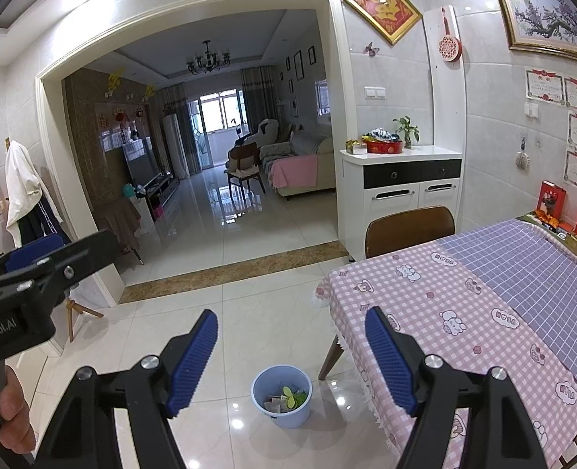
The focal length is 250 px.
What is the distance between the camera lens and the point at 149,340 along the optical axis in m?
1.424

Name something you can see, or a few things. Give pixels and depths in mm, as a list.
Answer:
- trash [286,400]: 894 mm

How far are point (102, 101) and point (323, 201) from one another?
3.599 meters

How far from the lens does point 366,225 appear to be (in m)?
1.550

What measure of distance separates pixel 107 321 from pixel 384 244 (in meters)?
2.160

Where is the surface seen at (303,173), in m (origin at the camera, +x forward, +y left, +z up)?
(3.119, -0.190, 0.778)

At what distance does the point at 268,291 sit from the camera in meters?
1.781

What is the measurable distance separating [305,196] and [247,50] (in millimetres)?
3524

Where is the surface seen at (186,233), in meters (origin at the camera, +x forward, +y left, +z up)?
(2.906, 1.265, 0.023)

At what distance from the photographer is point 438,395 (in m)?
0.061

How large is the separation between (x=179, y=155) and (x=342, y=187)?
17.353 ft

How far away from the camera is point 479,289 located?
0.556 m

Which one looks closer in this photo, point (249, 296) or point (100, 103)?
point (249, 296)

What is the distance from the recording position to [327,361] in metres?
0.978

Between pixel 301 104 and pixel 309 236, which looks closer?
pixel 309 236

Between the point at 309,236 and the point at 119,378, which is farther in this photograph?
the point at 309,236

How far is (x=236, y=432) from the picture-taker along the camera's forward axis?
0.872 meters

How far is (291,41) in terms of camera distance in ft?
11.589
